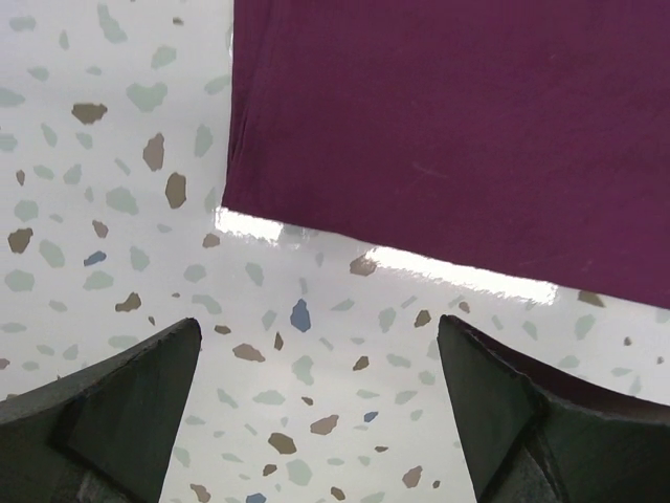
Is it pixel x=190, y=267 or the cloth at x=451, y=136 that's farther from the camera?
I think pixel x=190, y=267.
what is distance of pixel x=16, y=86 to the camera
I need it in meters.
Roughly 0.217 m.
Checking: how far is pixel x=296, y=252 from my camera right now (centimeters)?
It's roughly 23.7 cm from the lens.
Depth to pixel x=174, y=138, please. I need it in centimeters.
It's roughly 22.1 cm from the lens.
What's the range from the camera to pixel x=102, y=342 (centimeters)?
Maybe 26.4 cm.
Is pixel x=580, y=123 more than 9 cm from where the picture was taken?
Yes.
